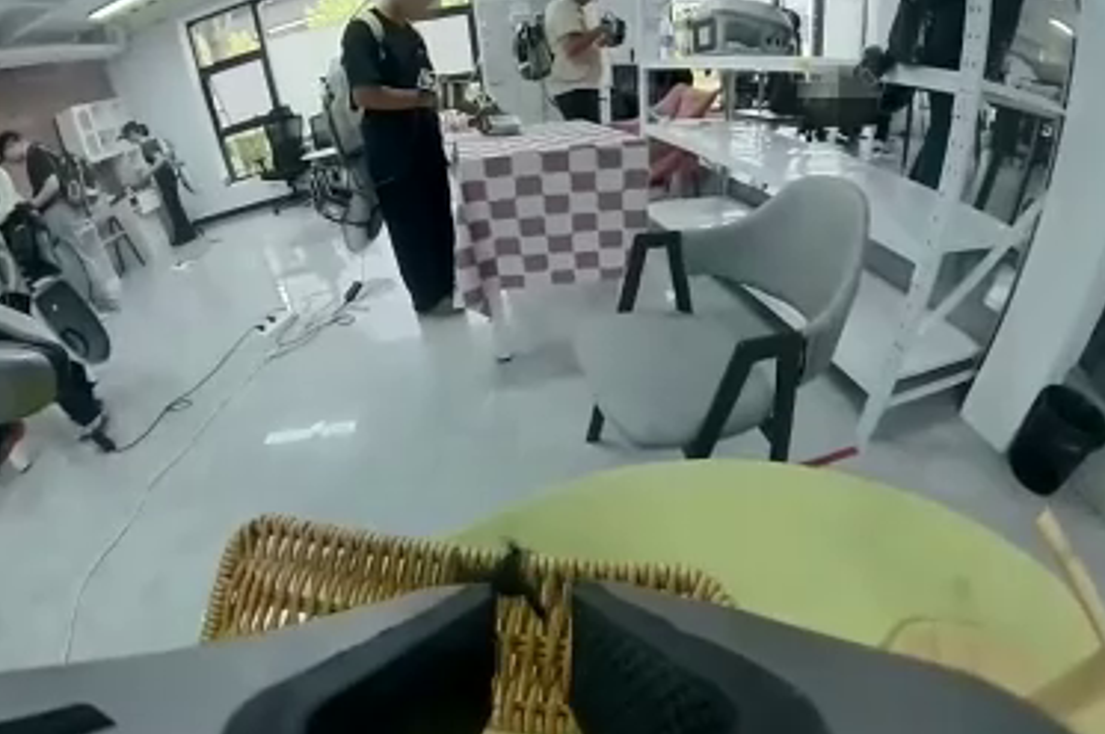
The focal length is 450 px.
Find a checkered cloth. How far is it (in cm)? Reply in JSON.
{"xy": [549, 205], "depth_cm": 142.1}
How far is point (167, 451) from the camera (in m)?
1.479
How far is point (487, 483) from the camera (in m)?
1.290
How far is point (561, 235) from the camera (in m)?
1.484
